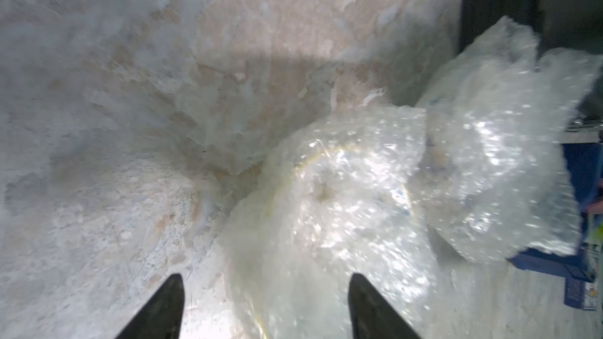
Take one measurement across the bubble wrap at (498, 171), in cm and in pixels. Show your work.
Actual size ≈ 20.5 cm
Endpoints: (486, 261), (518, 24)
Apparent size = √((518 - 486)² + (261 - 24)²) = 239 px
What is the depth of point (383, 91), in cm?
23.0
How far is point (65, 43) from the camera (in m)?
0.14
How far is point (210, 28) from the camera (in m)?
0.17
